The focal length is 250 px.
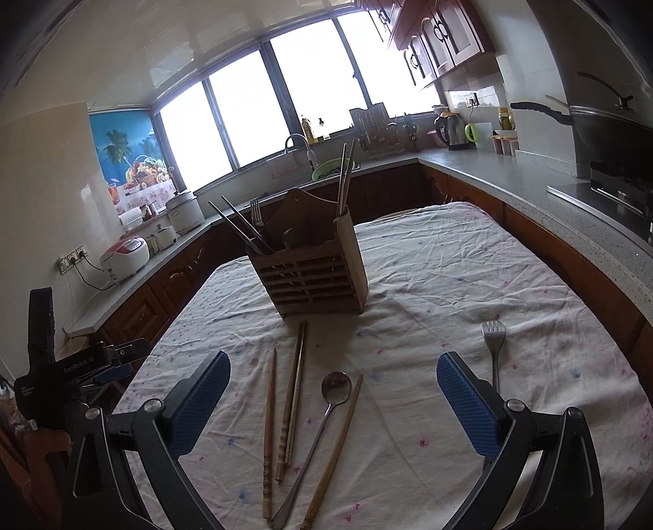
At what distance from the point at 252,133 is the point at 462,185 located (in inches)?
77.06

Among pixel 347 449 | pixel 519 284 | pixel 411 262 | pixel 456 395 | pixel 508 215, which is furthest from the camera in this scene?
pixel 508 215

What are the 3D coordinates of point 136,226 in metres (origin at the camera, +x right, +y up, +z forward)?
(-1.501, 0.416, 1.474)

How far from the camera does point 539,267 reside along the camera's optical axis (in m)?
0.289

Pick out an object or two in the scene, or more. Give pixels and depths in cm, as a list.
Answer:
- kettle (447, 129): 119.6 cm
- wooden utensil holder (314, 273): 34.7 cm
- metal chopstick (296, 404): 25.2 cm
- metal spoon (333, 400): 24.3 cm
- sink (323, 169): 166.5 cm
- fork (494, 343): 22.0 cm

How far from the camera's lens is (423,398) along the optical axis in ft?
0.697

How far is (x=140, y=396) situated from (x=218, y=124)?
2.401m

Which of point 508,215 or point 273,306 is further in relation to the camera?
point 508,215

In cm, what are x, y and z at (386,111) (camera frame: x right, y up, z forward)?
(40.8, 125.8, 153.4)

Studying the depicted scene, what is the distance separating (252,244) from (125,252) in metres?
1.221

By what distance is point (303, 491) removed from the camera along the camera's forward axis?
6.36 inches

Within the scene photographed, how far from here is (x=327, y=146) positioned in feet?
5.802

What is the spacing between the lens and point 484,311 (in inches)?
10.77

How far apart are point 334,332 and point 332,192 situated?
4.080 feet

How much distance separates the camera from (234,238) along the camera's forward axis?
5.399ft

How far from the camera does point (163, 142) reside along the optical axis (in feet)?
6.199

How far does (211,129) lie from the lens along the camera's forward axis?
1.905m

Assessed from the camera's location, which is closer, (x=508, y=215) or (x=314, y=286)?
(x=314, y=286)
